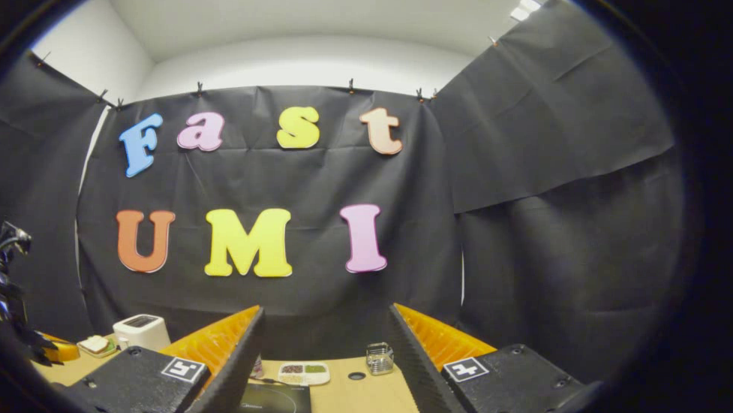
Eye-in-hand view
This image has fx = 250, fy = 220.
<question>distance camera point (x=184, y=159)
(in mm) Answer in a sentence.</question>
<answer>Point (x=184, y=159) appears at a camera distance of 855 millimeters.</answer>
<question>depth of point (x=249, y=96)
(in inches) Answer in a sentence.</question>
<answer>The z-distance from the camera to point (x=249, y=96) is 41.1 inches.</answer>
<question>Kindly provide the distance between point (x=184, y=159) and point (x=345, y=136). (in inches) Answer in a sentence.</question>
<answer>Going straight from point (x=184, y=159) to point (x=345, y=136) covers 30.7 inches.</answer>
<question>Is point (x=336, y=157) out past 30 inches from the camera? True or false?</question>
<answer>True.</answer>
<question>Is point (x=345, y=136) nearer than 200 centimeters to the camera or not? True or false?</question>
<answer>True.</answer>
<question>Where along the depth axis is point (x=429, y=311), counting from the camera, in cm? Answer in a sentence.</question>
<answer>Point (x=429, y=311) has a depth from the camera of 91.3 centimeters.</answer>
